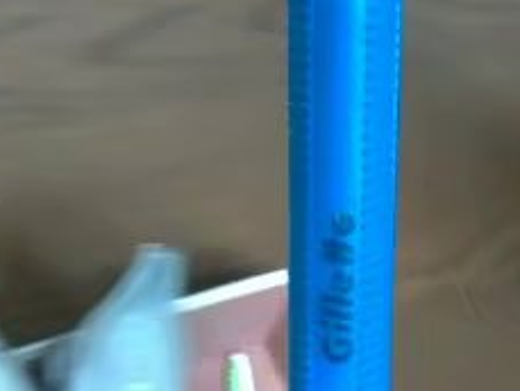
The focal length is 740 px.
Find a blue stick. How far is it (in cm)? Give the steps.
Position in the image: (353, 285)
Edge pixels: (291, 281), (393, 281)
Apparent span = 393 - 291 = 102 px
Actual span ≈ 1.0 cm
Depth = focal length × actual span / apparent span = 740 × 1.0 / 102 = 7.3 cm
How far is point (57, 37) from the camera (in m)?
0.51
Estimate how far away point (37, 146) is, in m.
0.46
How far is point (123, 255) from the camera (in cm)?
44.5
